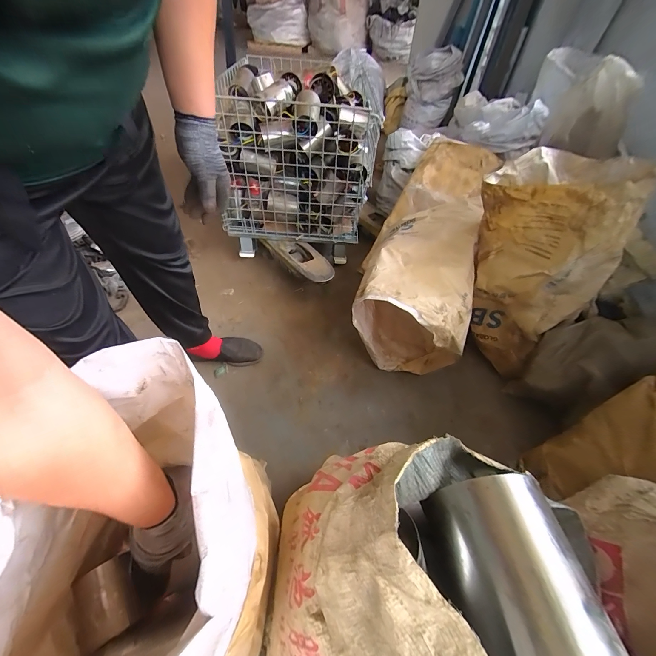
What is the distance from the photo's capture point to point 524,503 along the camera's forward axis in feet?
0.96

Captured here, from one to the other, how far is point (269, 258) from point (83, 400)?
4.162 ft

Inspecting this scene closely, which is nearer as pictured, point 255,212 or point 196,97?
point 196,97

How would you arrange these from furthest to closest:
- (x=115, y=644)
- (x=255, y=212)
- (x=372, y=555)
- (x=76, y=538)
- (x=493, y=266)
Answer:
1. (x=255, y=212)
2. (x=493, y=266)
3. (x=76, y=538)
4. (x=115, y=644)
5. (x=372, y=555)

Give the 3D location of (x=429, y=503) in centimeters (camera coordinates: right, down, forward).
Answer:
(11.0, 19.1, 32.7)

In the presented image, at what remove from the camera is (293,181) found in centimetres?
119.8

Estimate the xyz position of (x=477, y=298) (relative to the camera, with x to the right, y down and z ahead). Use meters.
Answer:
(0.510, -0.100, 1.022)

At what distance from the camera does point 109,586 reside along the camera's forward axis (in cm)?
49.0

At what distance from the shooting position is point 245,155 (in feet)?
3.66

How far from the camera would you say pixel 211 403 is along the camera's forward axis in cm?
36.8

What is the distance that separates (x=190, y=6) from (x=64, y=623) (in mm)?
909

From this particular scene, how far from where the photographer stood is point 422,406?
0.98m

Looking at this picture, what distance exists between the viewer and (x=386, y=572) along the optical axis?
0.22m

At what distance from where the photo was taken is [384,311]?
121.7 centimetres

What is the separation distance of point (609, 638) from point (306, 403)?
2.671 ft

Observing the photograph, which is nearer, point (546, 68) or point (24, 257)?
point (24, 257)

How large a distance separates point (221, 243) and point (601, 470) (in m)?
1.58

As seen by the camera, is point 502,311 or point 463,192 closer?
point 502,311

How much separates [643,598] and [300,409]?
0.78m

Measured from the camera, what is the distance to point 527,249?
2.883 feet

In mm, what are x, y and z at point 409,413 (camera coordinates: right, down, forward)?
(265, 279, 973)

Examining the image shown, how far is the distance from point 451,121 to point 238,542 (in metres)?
2.38

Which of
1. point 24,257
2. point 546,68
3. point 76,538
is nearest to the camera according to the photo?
point 24,257
